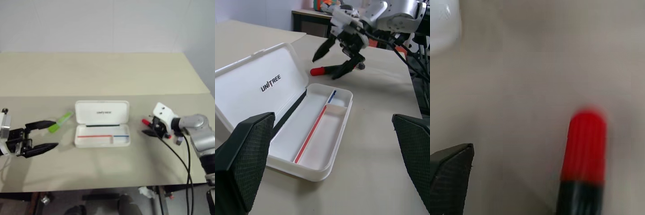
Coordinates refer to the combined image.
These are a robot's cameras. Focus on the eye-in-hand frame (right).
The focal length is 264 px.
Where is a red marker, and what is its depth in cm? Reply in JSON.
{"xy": [580, 200], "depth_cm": 9.8}
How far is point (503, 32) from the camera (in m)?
0.12
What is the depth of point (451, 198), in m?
0.08
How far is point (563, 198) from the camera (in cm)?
10.1
